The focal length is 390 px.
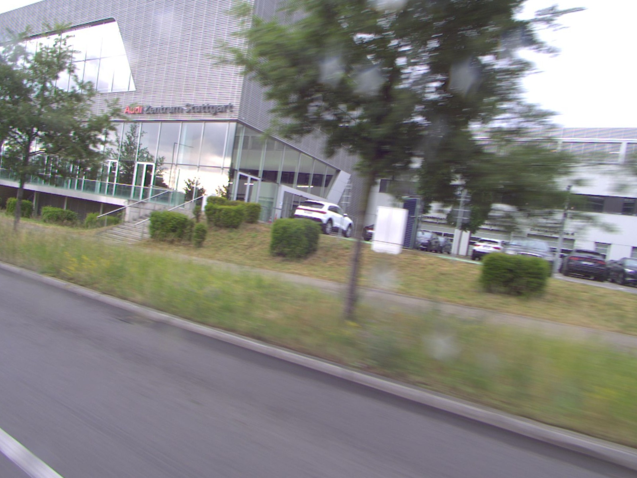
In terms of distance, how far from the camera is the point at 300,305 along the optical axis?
748 cm

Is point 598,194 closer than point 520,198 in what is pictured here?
No

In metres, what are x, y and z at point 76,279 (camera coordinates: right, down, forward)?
(-5.25, 0.86, 8.43)

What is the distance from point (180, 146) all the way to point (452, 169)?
2901cm

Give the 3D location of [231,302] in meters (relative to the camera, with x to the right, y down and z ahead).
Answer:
(-1.61, 1.13, 7.20)

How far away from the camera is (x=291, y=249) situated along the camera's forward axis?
589 inches

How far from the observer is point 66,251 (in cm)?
1005

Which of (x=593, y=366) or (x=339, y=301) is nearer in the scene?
(x=593, y=366)

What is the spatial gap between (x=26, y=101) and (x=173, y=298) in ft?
31.8

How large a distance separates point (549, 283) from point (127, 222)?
67.0ft

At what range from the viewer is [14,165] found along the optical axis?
1283 cm

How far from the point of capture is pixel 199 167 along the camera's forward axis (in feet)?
98.0

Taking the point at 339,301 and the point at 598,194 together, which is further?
the point at 598,194

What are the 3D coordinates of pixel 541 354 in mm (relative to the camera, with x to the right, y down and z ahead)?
(3058, 1521, 5382)

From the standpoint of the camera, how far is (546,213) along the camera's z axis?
576 centimetres

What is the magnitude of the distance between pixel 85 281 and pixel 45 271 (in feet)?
5.09

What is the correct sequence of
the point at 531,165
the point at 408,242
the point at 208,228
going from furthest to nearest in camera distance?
1. the point at 208,228
2. the point at 408,242
3. the point at 531,165

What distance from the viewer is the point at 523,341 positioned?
5.83 meters

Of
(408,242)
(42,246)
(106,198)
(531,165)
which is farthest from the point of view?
(106,198)

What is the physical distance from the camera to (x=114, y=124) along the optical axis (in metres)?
14.4

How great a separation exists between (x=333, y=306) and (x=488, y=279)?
6.04 metres

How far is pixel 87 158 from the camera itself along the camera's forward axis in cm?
1393

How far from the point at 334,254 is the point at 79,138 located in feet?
32.2
